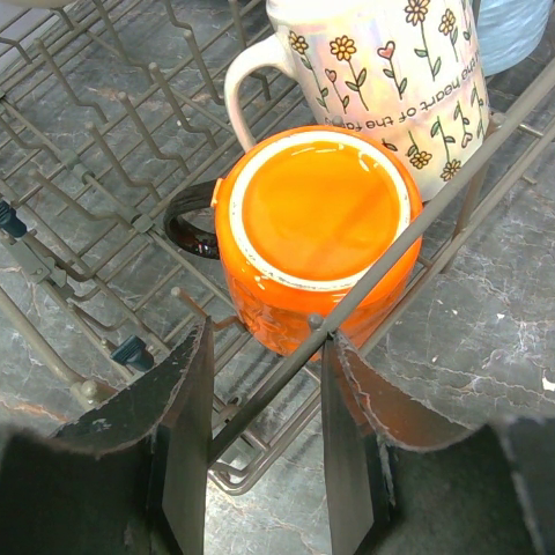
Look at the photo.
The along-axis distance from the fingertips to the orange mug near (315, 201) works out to 6.8 cm.
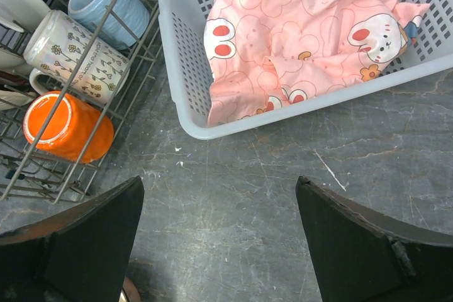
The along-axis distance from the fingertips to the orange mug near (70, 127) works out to 16.5 cm.
